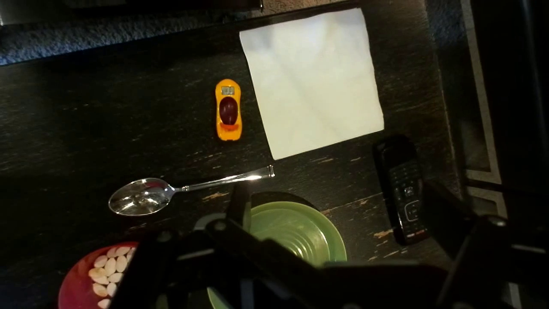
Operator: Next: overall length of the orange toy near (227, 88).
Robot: ~73 mm.
